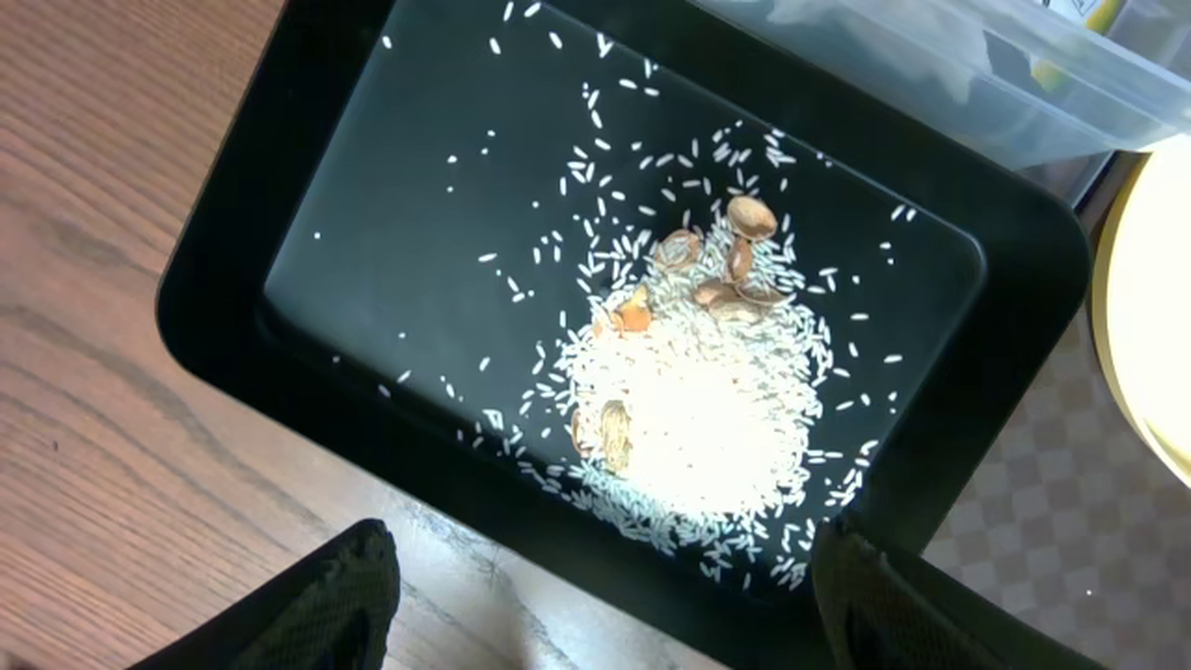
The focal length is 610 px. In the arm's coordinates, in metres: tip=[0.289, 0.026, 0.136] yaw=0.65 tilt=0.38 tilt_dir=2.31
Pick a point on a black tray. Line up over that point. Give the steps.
Black tray: pixel (304, 285)
Where the gripper would land: (610, 394)
Offset right in the picture: about -0.125 m
Offset up in the picture: about 0.042 m
Picture right, in the arm's axes = (cos(yaw), sin(yaw)) = (cos(0.65), sin(0.65)) = (0.796, 0.605)
Picture up, in the arm's axes = (-sin(yaw), cos(yaw)) = (-0.605, 0.796)
Move = offset right * picture right + offset up * picture up = -0.125 * (0.796, 0.605) + 0.042 * (-0.605, 0.796) = (-0.125, -0.042) m
New position = tip + move = (0.289, 0.026) + (-0.125, -0.042) = (0.164, -0.016) m
Length of the move = sqrt((-0.125)^2 + (-0.042)^2) = 0.132 m
Lined up before the move (within 0.02 m)? 0.132 >= 0.02, so no
